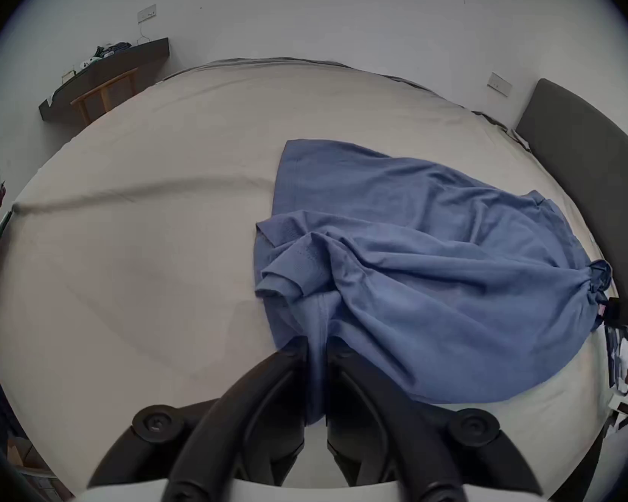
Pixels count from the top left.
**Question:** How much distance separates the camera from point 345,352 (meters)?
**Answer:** Roughly 0.088 meters from the viewpoint.

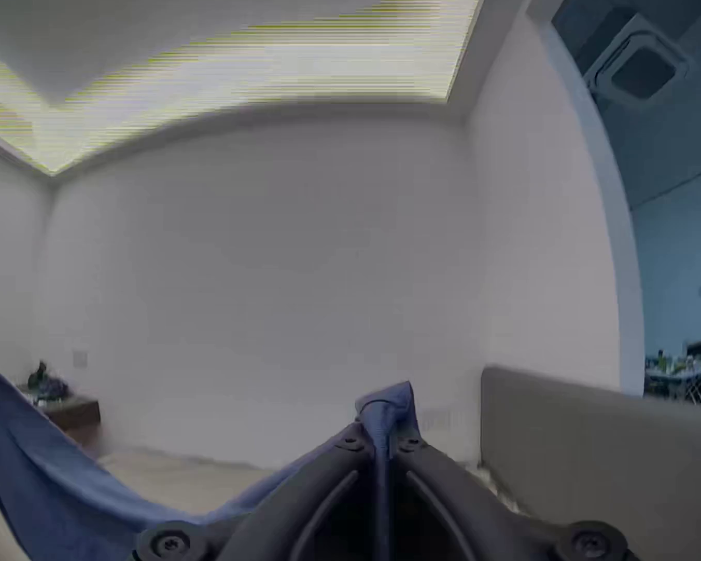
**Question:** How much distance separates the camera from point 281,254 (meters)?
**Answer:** Roughly 1.425 meters from the viewpoint.

